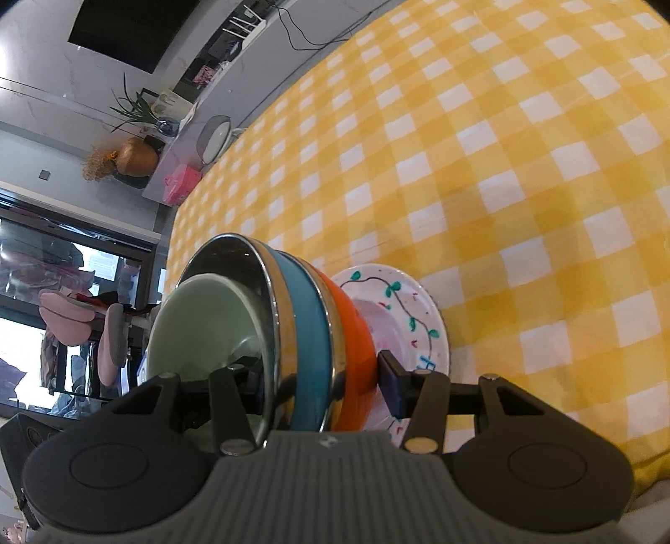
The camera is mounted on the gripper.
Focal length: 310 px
1. How far off is the spot at pixel column 495, row 275 from whoever took this picture?
About 0.16 metres
2. How far off is the spot at pixel column 433, row 242 from whoever took this picture?
About 0.20 metres
3. Checking: how far is the spot at pixel column 186, row 75 from my camera right now?
About 1.45 metres
4. please estimate depth for the spot at pixel column 65, row 199
About 1.71 metres
5. Give the depth of the spot at pixel column 230, row 18 relative to the camera.
About 1.13 metres
6. How far is the spot at pixel column 495, row 275 located from the spot at pixel column 186, row 75?
About 1.99 metres
7. Tell me how far into the scene the spot at pixel column 109, row 209 sits, measured from the camera.
About 1.99 metres
8. Quick one: depth of the spot at pixel column 166, row 70?
About 1.36 metres
